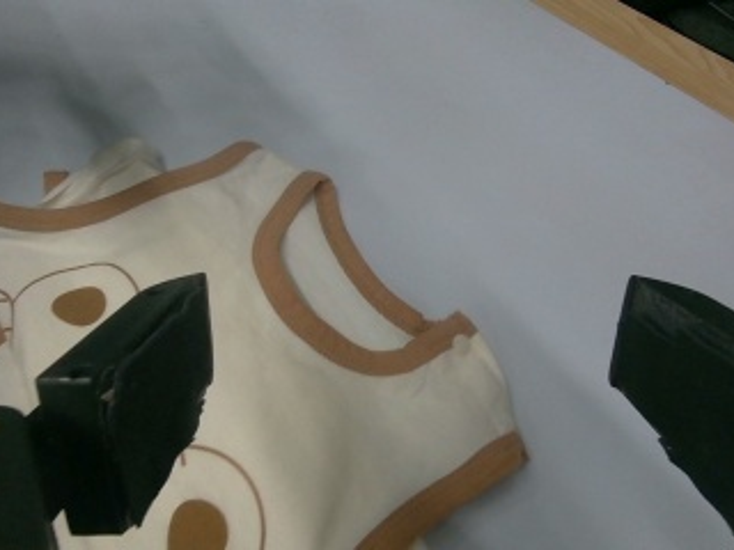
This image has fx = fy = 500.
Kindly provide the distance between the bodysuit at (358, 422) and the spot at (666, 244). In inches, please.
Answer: 7.2
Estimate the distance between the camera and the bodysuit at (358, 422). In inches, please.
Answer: 8.0
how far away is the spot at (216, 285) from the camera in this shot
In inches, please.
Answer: 9.1
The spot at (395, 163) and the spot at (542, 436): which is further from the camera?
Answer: spot at (395, 163)
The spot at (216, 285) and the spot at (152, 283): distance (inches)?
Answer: 1.1
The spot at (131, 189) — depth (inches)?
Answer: 9.7
